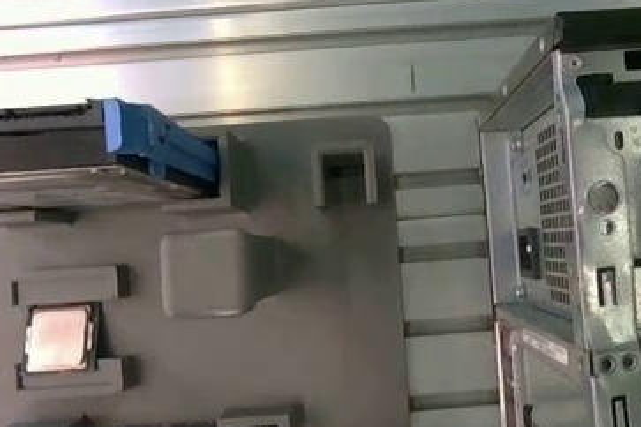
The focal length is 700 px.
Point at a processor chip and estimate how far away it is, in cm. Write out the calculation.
Position in the image: (60, 330)
Endpoints: (27, 338), (94, 338)
Size in pixels = 94 - 27 = 67 px
True size ≈ 3.4 cm
Depth = focal length × true size / size in pixels = 700 × 3.4 / 67 = 35.5 cm
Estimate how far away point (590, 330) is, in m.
0.207
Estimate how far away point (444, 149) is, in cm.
38.0
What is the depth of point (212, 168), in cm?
33.0
